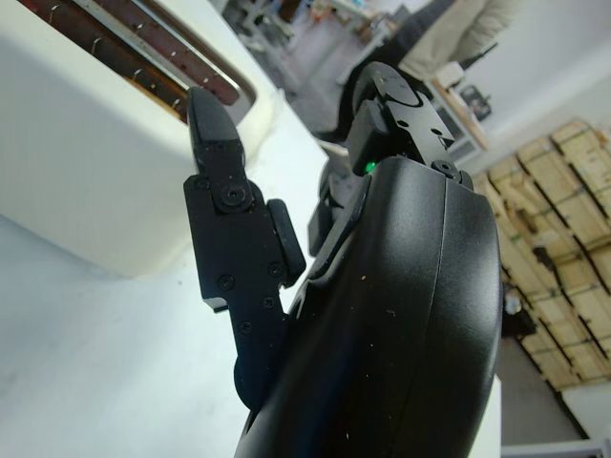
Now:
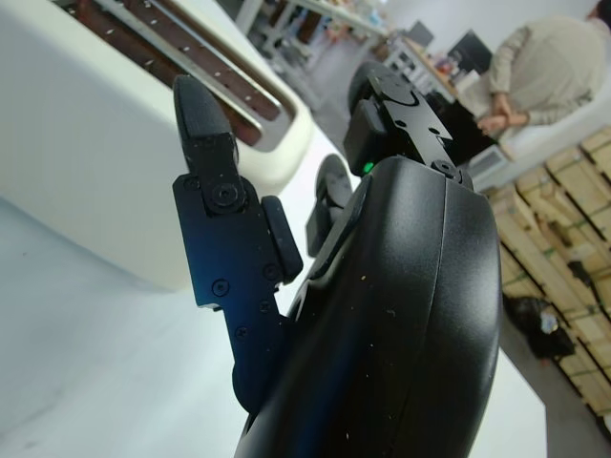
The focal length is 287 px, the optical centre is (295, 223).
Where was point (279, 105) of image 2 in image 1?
[238, 88]
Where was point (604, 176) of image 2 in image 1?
[572, 167]
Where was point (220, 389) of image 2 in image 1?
[182, 371]
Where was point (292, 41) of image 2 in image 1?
[274, 19]
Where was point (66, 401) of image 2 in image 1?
[22, 384]
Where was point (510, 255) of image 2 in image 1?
hidden
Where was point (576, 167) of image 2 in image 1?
[545, 158]
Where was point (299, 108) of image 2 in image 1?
[260, 91]
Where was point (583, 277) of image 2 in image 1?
[547, 262]
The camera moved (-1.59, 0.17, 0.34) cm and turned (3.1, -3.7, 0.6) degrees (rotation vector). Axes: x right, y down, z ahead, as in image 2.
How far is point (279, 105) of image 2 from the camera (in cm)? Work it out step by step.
Same point in image 1: (238, 88)
Lens distortion: small
Without the rotation = (238, 88) rotated by (-3.1, 3.7, -0.6) degrees = (257, 108)
Shift in x = 257 - 279 = -22 px
Pixels from centre = 257 - 295 = -38 px
Depth = (focal length * move right - pixels from centre * move ahead) / shift = (287 * (-1.59) - (-38) * 0.34) / (-22) = (-456.33 - (-12.92)) / (-22) = -443.41 / (-22) = 20.2 cm
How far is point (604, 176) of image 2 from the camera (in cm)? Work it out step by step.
Same point in image 1: (572, 167)
Lens distortion: too large to triangulate
Depth ≈ 190.2 cm
